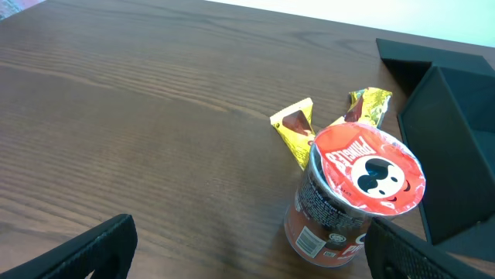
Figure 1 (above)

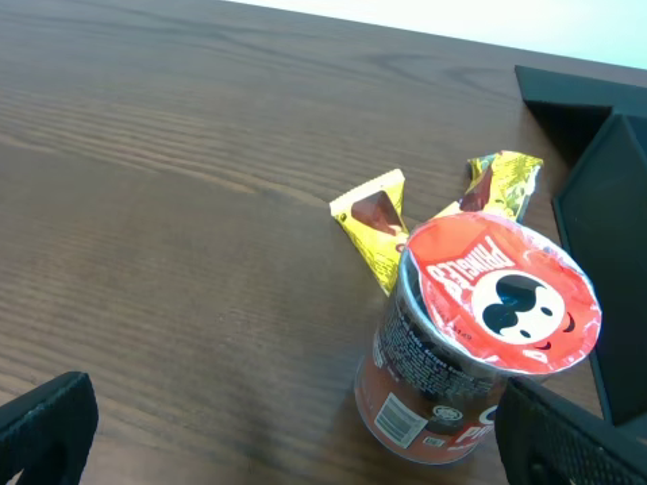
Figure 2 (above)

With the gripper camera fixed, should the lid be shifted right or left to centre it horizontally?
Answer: Left
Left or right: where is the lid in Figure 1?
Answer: Right
